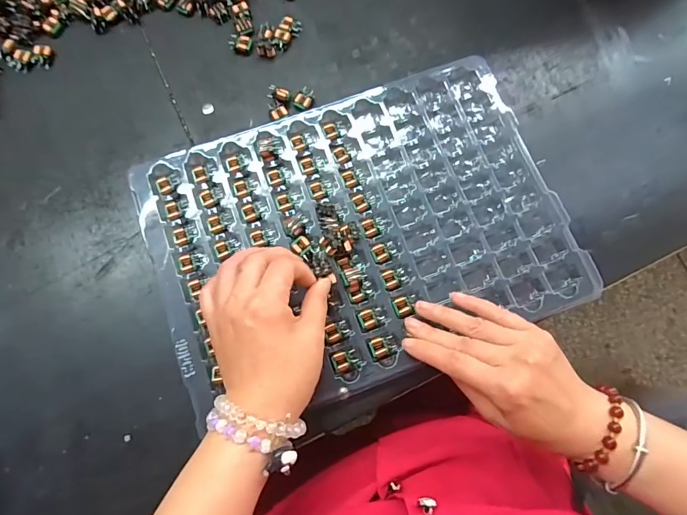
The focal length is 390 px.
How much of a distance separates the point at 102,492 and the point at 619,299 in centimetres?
116.3

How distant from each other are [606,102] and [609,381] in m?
0.90

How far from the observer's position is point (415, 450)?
1.013 ft

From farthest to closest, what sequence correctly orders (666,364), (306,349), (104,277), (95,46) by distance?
1. (666,364)
2. (95,46)
3. (104,277)
4. (306,349)

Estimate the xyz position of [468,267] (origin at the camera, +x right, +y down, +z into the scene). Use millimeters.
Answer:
(103, 8, 324)

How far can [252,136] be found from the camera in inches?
13.58

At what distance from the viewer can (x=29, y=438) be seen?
301mm

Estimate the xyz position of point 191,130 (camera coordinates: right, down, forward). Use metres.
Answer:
(-0.141, -0.118, 0.363)

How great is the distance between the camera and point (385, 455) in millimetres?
311

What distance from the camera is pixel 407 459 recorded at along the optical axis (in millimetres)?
301

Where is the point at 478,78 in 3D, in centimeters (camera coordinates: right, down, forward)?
(12.3, -16.4, 35.9)

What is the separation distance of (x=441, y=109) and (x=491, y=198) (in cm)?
9.5

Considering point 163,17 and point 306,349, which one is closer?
point 306,349

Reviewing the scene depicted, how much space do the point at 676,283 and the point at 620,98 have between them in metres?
0.94

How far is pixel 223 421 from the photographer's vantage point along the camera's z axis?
0.786 feet

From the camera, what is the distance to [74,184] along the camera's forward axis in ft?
1.14

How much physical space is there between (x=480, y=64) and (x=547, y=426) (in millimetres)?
304

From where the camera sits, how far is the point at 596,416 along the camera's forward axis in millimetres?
269

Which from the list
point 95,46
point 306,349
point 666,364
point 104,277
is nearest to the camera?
point 306,349

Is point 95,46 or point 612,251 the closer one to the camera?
point 612,251

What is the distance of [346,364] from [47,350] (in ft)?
0.81

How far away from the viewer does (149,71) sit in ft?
1.23
